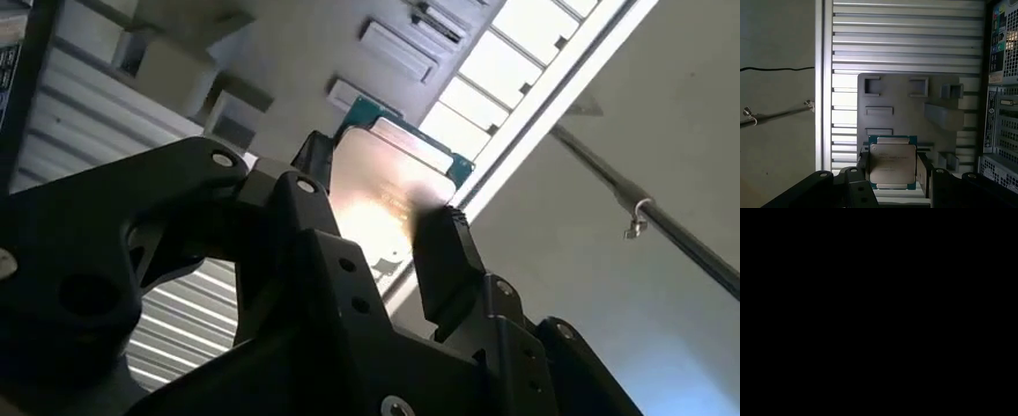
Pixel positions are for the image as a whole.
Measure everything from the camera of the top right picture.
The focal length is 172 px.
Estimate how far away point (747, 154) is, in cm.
124.8
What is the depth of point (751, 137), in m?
1.234
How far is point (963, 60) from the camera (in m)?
0.366
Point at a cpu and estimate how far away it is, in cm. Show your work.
Pixel: (893, 162)
Opposite edges: (891, 188), (892, 136)
Size in pixels = √((892 - 891)² + (188 - 136)²) = 52 px
Physical size ≈ 4.9 cm
Distance = focal length × physical size / size in pixels = 172 × 4.9 / 52 = 16.2 cm
